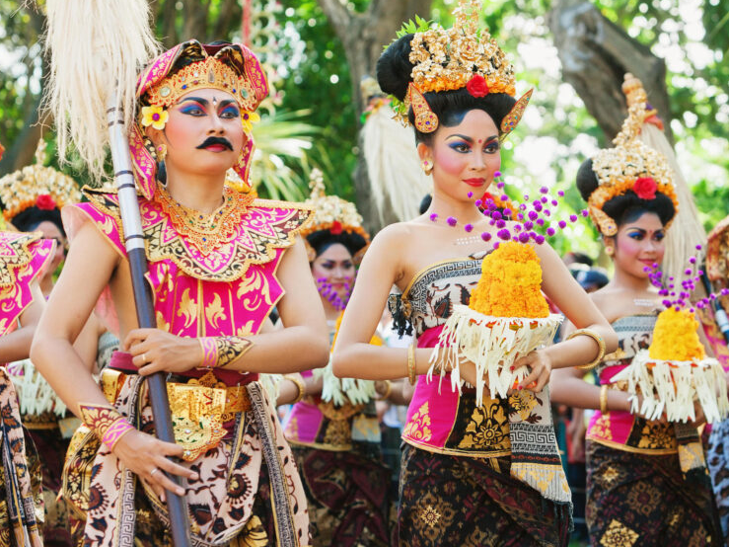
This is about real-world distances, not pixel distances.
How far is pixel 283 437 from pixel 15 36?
40.6 feet

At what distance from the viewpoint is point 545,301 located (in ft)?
12.5

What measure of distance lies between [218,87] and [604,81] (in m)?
5.59

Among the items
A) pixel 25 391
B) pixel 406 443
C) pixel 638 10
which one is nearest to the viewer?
pixel 406 443

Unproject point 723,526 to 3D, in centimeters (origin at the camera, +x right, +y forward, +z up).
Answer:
(203, 647, -143)

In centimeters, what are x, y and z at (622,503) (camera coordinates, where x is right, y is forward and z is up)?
(125, 554, -111)

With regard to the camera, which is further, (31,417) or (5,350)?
(31,417)

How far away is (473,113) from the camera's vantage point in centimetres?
427

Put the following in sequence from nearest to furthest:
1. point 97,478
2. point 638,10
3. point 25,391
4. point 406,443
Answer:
point 97,478, point 406,443, point 25,391, point 638,10

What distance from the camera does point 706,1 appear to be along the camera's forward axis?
1084 cm

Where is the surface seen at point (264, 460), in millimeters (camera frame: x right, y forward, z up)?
(-315, 3605, -591)

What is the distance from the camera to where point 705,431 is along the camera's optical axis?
6.76 m

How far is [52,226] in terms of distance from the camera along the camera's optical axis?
686 cm

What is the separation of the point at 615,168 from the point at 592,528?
188 cm

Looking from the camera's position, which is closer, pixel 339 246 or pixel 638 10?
pixel 339 246

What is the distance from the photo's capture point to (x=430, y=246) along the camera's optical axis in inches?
165

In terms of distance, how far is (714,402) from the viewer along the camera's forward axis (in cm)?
514

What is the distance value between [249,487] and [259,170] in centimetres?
812

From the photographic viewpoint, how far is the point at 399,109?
4587 mm

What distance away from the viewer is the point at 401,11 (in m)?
9.70

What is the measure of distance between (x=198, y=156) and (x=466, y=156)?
3.47 feet

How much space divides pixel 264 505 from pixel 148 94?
1397 mm

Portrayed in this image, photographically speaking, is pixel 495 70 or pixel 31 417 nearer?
pixel 495 70
